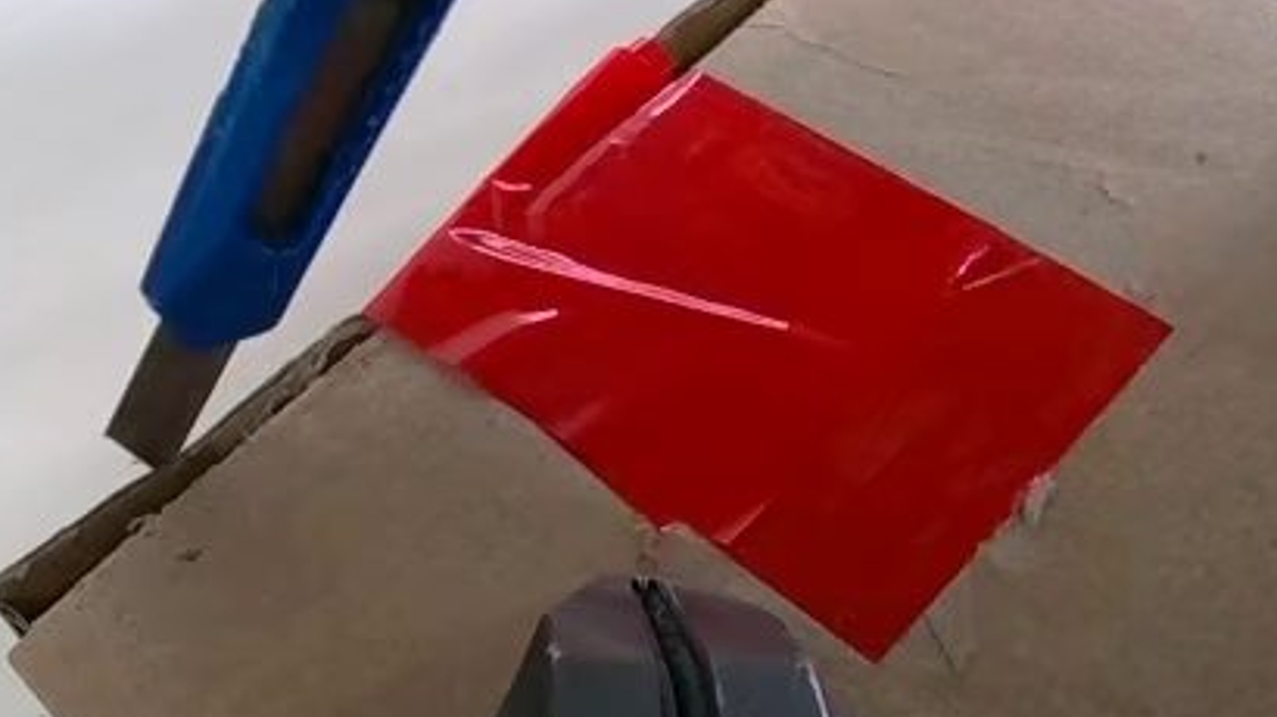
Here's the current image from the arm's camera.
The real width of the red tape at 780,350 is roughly 2 in.
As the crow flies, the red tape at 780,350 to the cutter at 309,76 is 2 in.
